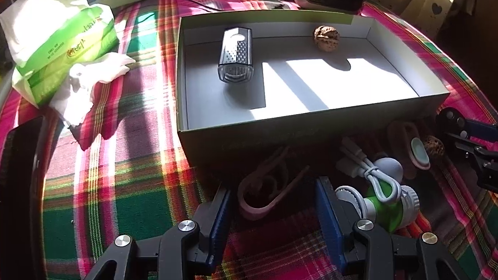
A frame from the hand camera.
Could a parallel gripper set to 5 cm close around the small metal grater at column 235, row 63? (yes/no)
yes
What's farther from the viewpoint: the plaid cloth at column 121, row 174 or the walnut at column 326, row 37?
the walnut
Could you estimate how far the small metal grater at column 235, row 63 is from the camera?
16.3 cm
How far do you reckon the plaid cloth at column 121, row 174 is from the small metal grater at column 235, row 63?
11.6 cm
